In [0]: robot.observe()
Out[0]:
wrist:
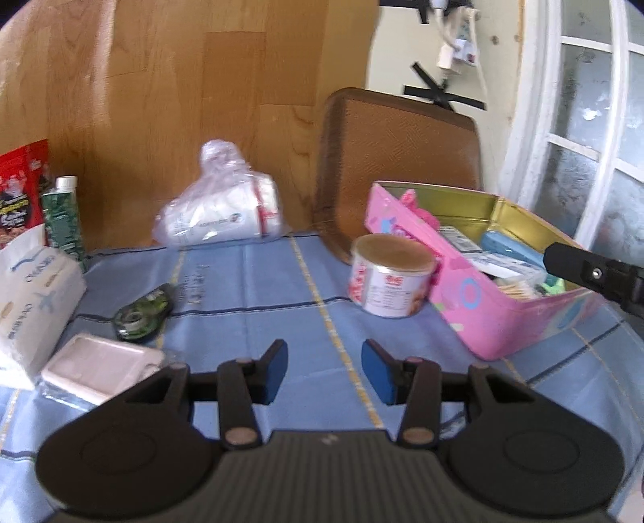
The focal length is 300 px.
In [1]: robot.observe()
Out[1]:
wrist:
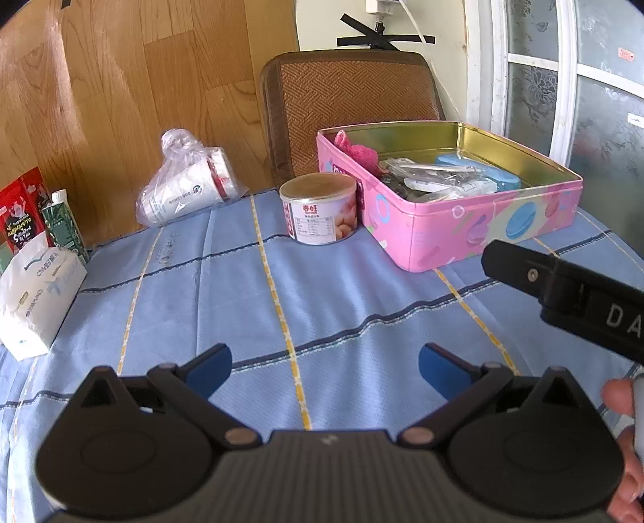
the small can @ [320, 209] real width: 77 mm
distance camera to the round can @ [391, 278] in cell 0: 267 mm
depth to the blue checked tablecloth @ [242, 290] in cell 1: 274 mm
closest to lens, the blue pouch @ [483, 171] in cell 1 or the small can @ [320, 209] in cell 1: the small can
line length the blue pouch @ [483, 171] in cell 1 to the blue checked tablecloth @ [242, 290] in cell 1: 345 mm
